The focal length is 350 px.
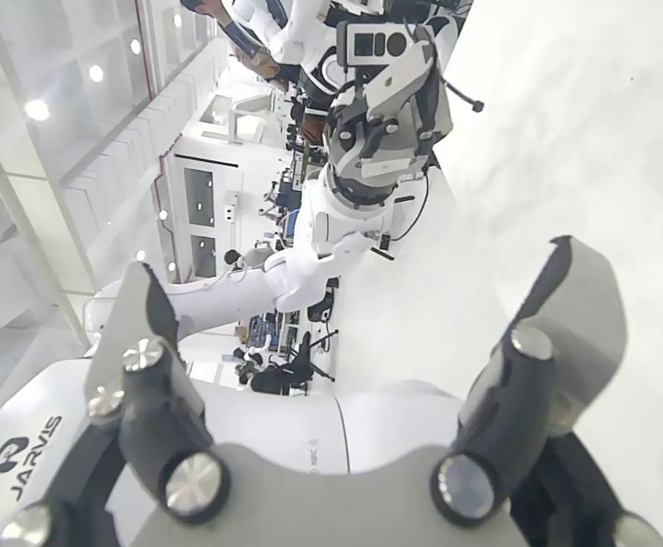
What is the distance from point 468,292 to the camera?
5.091 ft

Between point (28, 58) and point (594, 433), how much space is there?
4845mm

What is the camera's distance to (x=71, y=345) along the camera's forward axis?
4925mm

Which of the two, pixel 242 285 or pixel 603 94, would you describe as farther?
pixel 242 285

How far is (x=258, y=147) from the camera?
5138mm

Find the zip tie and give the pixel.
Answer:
(463, 95)

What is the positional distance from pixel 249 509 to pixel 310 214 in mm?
362

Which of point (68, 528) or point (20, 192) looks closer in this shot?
point (68, 528)

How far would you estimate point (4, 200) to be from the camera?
3543 mm

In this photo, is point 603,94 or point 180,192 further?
point 180,192

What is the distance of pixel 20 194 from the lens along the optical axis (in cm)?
360.4

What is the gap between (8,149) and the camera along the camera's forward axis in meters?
3.268

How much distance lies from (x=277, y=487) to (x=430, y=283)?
6.512 ft

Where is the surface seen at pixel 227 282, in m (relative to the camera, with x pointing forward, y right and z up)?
(0.630, -0.180, -0.012)

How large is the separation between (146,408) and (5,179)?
467.8 cm

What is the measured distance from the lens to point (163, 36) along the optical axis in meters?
4.711

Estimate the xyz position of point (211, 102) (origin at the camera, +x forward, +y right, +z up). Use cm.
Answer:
(544.0, -189.9, 275.1)

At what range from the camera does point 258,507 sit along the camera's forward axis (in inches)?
2.65
